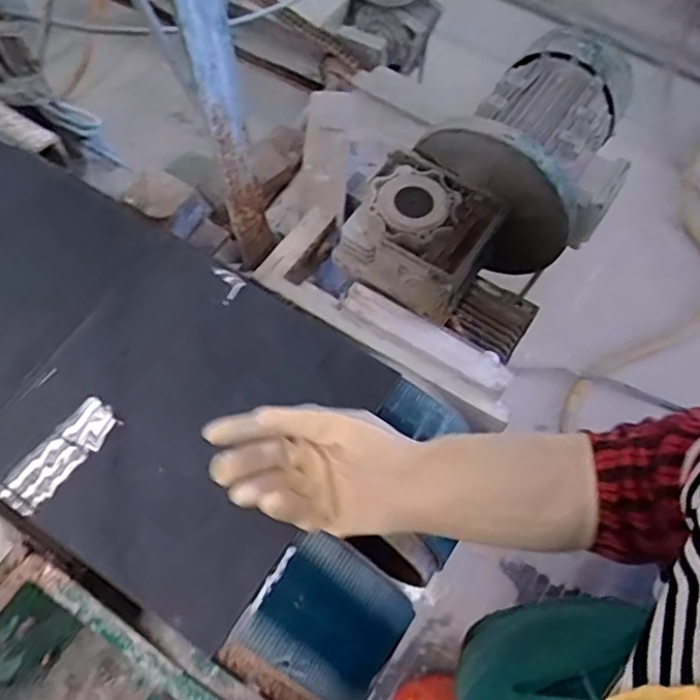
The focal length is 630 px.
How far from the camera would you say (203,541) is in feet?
1.862

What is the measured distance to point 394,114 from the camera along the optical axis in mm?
1218

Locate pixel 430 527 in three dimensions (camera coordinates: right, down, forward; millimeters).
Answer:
(57, 127, 451)

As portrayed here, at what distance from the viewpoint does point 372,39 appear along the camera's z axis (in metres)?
1.551

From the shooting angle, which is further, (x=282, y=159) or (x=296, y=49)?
(x=296, y=49)

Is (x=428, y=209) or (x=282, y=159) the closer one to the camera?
(x=428, y=209)

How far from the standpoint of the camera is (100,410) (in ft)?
1.933

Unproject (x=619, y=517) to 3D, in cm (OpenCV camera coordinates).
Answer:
(17.5, 10.9, 40.9)

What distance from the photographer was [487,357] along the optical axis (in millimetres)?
683

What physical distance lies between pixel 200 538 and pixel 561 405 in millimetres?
1127

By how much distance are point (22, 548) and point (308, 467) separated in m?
0.320

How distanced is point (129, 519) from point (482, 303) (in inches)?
18.22

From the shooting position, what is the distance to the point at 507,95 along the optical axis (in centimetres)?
71.4

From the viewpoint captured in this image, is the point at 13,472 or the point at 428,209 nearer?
the point at 13,472

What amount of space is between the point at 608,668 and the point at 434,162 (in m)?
0.494

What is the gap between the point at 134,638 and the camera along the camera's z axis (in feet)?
1.846

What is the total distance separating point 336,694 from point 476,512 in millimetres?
252

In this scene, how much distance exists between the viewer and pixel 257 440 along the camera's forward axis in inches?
18.21

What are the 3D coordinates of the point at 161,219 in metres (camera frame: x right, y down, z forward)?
(-0.244, -0.169, 0.817)

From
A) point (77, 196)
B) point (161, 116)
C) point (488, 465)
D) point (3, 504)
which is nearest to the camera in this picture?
point (488, 465)

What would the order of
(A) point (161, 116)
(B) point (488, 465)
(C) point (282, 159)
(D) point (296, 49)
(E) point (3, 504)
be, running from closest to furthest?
(B) point (488, 465) → (E) point (3, 504) → (C) point (282, 159) → (A) point (161, 116) → (D) point (296, 49)

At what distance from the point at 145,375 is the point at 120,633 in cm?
23.5

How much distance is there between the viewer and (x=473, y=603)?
3.943ft
